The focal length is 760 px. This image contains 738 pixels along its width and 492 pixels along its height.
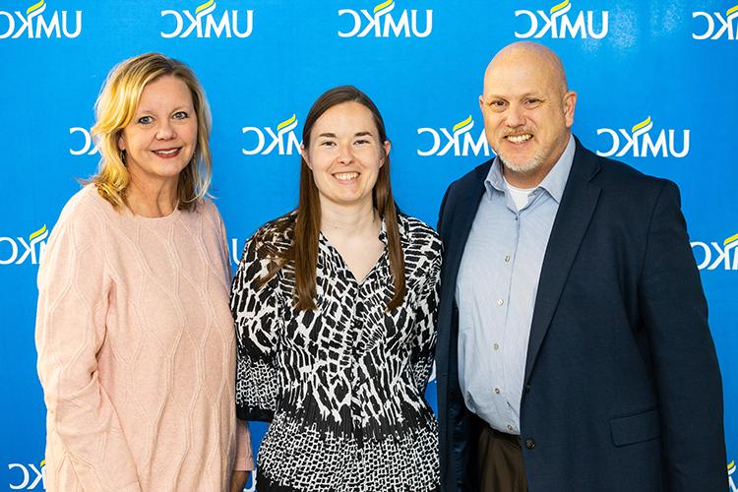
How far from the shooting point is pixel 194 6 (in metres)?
3.02

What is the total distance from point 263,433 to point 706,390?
1.84m

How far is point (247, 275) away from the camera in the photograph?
208cm

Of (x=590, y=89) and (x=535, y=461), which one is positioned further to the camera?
(x=590, y=89)

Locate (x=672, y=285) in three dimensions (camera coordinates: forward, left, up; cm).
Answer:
(187, -74, -10)

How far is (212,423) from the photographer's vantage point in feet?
6.76

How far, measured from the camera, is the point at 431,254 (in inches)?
85.9

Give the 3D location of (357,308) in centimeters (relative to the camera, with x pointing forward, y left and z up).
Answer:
(201, 3, -16)

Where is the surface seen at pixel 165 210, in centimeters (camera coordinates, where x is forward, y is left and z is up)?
(215, 57, 10)

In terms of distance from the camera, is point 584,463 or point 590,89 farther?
point 590,89

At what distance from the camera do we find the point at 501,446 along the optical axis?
2148 mm

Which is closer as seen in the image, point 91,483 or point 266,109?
point 91,483

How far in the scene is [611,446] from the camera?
1.95 meters

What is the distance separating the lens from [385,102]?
9.97 ft

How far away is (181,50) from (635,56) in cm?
179

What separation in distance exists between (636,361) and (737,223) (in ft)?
4.54

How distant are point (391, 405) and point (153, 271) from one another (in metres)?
0.71

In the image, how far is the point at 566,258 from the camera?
195cm

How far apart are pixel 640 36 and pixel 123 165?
2056 mm

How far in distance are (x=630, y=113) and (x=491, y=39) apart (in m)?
0.62

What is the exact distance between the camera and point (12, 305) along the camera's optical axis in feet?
10.3

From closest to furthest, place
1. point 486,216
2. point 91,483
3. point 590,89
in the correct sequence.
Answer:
point 91,483 < point 486,216 < point 590,89

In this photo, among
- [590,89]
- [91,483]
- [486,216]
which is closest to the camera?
[91,483]
